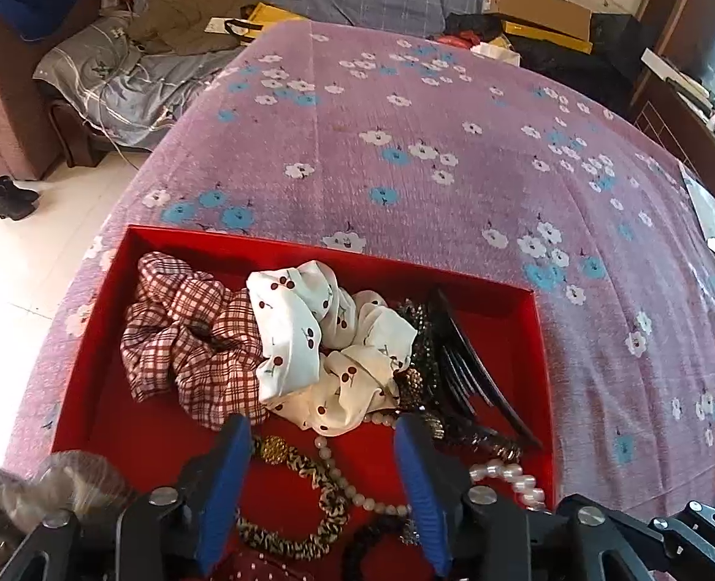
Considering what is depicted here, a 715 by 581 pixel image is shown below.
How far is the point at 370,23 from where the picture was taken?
118.7cm

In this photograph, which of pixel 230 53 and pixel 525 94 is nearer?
pixel 525 94

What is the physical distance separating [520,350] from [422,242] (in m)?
0.100

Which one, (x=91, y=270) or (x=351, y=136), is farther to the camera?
(x=351, y=136)

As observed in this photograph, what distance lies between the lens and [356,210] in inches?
10.51

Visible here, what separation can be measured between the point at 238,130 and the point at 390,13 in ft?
4.238

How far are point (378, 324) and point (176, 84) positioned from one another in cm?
120.6

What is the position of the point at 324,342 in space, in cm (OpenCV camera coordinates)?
(-1.4, 2.3, 16.5)

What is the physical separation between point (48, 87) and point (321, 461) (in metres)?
1.665

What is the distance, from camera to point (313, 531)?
0.146 m

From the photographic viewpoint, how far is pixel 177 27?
1.087 m

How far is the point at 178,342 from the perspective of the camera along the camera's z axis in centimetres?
15.1

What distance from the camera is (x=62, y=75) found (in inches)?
35.23

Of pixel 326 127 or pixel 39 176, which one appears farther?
pixel 39 176

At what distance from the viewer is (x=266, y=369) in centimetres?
14.1

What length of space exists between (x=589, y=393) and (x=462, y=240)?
0.470 ft

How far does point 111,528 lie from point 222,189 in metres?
0.236

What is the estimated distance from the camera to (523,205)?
309 mm

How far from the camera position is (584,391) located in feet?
0.712

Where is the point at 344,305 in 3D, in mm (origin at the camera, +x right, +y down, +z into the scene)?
(-6, 7, 178)

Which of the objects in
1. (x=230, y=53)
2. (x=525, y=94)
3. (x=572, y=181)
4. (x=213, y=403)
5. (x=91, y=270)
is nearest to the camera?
(x=213, y=403)

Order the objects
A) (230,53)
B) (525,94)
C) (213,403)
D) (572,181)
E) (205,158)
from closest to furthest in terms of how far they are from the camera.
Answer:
(213,403), (205,158), (572,181), (525,94), (230,53)

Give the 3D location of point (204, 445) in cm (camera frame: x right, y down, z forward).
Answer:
(-7.1, 7.2, 15.5)
